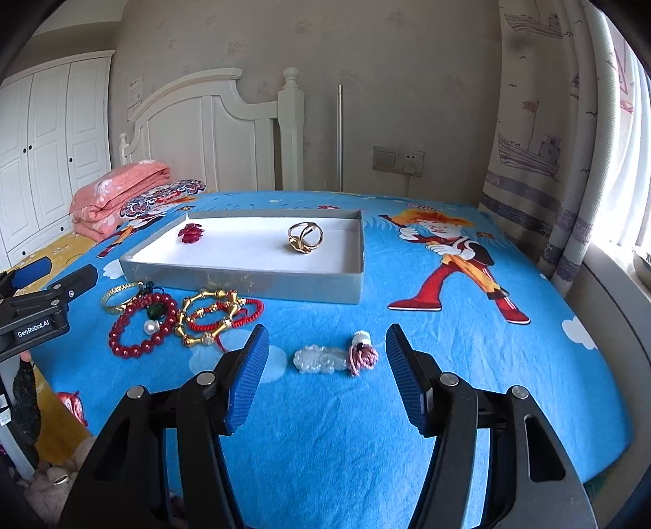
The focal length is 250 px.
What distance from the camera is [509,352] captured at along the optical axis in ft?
0.53

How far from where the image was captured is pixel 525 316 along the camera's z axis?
19.7cm

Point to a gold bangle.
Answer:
[118,299]

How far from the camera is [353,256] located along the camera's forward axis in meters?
0.29

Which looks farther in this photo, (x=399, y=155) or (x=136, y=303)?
(x=399, y=155)

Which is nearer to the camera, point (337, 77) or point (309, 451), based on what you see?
point (309, 451)

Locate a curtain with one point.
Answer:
(570,163)

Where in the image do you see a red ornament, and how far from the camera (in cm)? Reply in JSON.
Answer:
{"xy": [191, 234], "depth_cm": 33.4}

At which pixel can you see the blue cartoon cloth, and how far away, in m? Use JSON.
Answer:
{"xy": [448, 318], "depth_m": 0.206}

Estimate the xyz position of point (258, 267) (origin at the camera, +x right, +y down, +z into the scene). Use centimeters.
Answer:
(-7.8, -0.2, 28.1)

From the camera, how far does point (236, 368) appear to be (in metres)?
0.08

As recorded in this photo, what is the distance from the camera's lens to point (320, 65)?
0.70m

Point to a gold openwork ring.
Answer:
(305, 237)

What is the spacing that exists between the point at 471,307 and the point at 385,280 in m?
0.10

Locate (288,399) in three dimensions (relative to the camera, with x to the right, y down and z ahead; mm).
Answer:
(-25, 83, 143)

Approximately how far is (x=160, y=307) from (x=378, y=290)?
0.723 feet

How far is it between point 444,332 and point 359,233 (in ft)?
0.61

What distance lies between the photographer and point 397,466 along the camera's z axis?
0.333 ft

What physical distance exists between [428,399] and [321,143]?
3.086 ft

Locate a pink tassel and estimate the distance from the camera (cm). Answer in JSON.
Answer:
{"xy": [363, 358], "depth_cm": 16.0}

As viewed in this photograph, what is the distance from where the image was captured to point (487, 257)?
307 millimetres

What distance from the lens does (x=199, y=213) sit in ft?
1.25

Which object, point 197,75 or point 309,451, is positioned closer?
point 309,451
